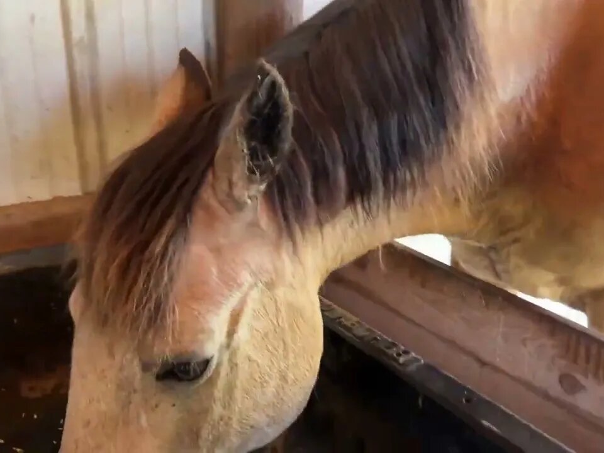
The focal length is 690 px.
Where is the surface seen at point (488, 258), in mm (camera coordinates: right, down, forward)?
(285, 49, 1069)

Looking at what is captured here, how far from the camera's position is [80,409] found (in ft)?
1.92

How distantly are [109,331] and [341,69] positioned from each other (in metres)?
0.33

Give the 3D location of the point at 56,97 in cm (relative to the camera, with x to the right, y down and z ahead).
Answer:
(-39, -20, 109)

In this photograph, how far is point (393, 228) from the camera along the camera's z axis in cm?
80

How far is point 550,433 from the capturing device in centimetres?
77

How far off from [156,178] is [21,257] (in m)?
0.69

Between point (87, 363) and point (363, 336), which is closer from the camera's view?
point (87, 363)

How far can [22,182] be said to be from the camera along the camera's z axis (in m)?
1.13

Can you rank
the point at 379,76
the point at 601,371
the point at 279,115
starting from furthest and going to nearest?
1. the point at 601,371
2. the point at 379,76
3. the point at 279,115

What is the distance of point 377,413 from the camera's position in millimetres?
829

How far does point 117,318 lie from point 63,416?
570 mm

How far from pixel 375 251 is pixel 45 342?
1.83 feet

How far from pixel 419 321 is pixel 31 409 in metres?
0.62

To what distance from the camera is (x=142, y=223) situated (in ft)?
1.90

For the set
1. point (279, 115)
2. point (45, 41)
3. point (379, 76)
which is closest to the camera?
point (279, 115)

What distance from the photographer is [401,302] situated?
100cm

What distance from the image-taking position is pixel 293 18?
3.67ft

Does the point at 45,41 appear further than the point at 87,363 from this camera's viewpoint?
Yes

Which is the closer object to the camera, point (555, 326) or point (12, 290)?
point (555, 326)

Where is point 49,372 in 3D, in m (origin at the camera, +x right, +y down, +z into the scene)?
(-0.42, 0.24, 1.14)

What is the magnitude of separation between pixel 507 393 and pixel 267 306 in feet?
1.17

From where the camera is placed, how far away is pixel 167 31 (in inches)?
44.6
